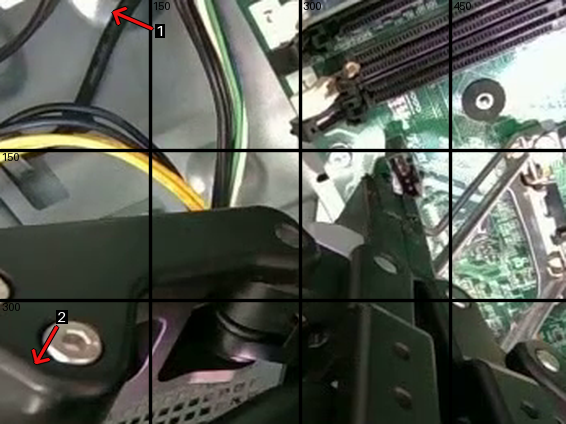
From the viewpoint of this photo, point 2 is 0.069 m away.
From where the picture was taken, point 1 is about 0.187 m away.
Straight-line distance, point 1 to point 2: 0.140 m.
